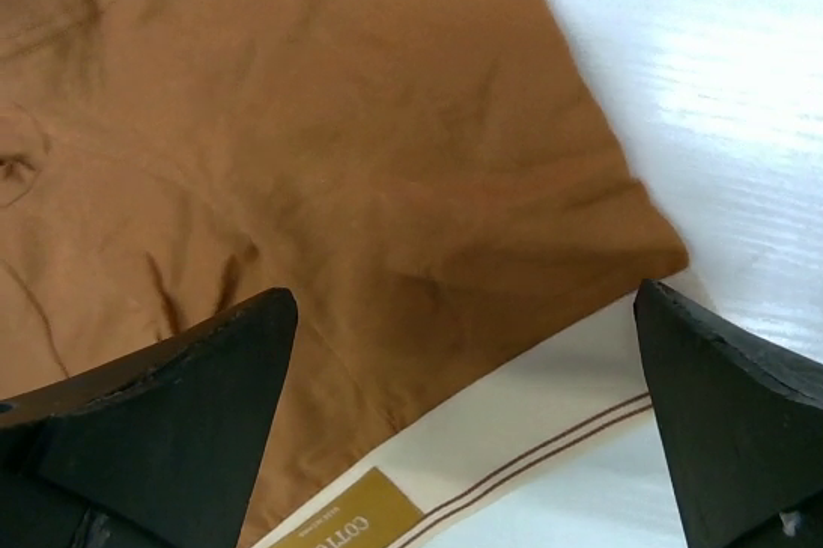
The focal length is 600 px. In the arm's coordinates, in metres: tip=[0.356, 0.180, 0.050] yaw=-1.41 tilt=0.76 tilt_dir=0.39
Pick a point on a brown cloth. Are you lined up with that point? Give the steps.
Brown cloth: at (298, 79)
Where the gripper would land if lowered straight down: (482, 280)
Error right in the picture ≈ -0.053 m
Error up in the picture ≈ 0.057 m
Picture right, in the arm's axes = (cos(yaw), sin(yaw)) = (cos(-1.41), sin(-1.41)) = (0.160, -0.987)
Picture up, in the arm's axes = (-sin(yaw), cos(yaw)) = (0.987, 0.160)
Move = error right × picture right + error up × picture up = -0.053 × (0.160, -0.987) + 0.057 × (0.987, 0.160) = (0.048, 0.061) m
Target = tip + move = (0.356, 0.180) + (0.048, 0.061) = (0.404, 0.241) m
Distance to move = √(0.048² + 0.061²) = 0.078 m
Lined up (within 0.02 m)? 0.078 ≥ 0.02, so no
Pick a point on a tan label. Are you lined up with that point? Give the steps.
Tan label: at (372, 512)
Where the gripper would land if lowered straight down: (482, 280)
Error right in the picture ≈ -0.039 m
Error up in the picture ≈ -0.081 m
Picture right, in the arm's axes = (cos(yaw), sin(yaw)) = (cos(-1.41), sin(-1.41)) = (0.160, -0.987)
Picture up, in the arm's axes = (-sin(yaw), cos(yaw)) = (0.987, 0.160)
Move = error right × picture right + error up × picture up = -0.039 × (0.160, -0.987) + (-0.081) × (0.987, 0.160) = (-0.086, 0.026) m
Target = tip + move = (0.356, 0.180) + (-0.086, 0.026) = (0.270, 0.206) m
Distance to move = √((-0.086)² + 0.026²) = 0.090 m
Lined up (within 0.02 m)? 0.090 ≥ 0.02, so no
